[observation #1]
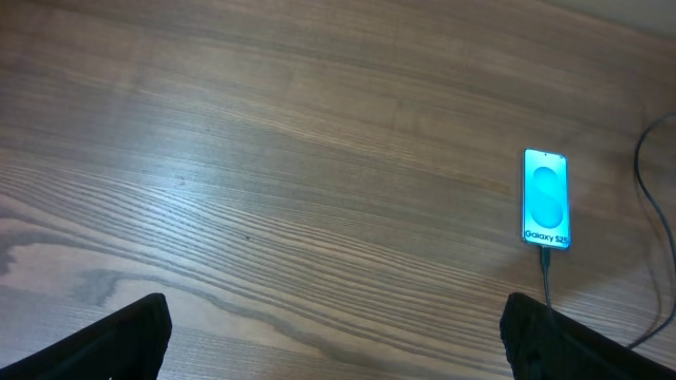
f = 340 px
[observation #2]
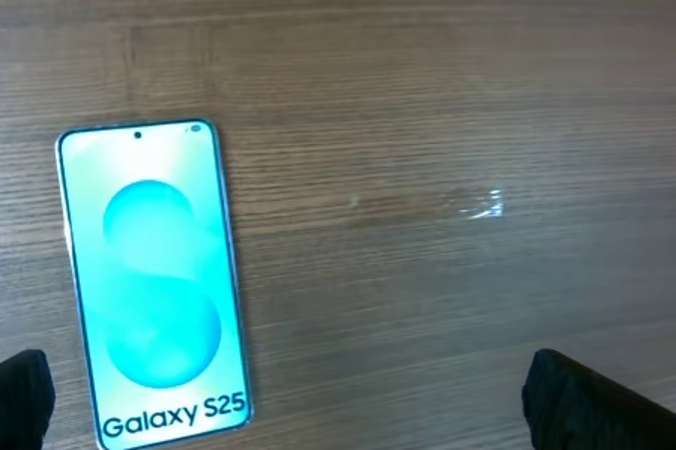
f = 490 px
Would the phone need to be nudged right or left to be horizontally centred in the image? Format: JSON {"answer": "right"}
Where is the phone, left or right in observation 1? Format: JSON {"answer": "right"}
